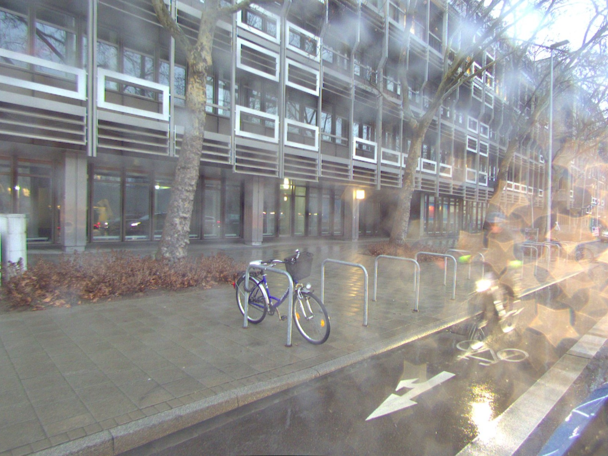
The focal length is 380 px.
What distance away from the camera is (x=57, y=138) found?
32.3ft

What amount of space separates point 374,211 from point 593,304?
2146cm

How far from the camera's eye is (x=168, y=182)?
27.2 feet

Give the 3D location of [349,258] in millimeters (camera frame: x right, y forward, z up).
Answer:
(1575, 13407, -1030)

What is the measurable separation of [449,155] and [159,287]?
99.7 feet

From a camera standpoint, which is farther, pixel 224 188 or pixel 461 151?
pixel 461 151

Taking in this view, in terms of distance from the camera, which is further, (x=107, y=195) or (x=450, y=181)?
(x=107, y=195)

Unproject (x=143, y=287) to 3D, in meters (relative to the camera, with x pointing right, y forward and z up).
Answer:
(-2.85, 6.58, -1.02)

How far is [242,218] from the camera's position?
19.8m

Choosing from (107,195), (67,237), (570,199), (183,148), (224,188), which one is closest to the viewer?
(183,148)

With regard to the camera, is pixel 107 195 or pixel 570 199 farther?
pixel 570 199

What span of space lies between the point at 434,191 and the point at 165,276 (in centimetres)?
2531

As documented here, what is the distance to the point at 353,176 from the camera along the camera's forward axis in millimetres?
21392

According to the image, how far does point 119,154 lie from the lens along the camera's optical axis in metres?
12.3

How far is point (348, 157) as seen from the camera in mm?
19346

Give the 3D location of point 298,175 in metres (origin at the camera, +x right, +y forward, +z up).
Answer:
(-0.28, 16.87, 2.27)

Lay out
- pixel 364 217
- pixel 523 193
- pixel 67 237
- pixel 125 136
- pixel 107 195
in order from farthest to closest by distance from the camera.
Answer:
pixel 523 193 > pixel 107 195 > pixel 364 217 > pixel 125 136 > pixel 67 237

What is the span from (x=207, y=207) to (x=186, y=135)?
11397mm

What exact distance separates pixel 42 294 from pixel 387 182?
1872 centimetres

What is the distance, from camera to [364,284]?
8.49m

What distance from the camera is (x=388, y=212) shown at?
1149 inches

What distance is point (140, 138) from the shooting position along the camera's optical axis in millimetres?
11686

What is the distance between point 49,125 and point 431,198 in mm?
26663
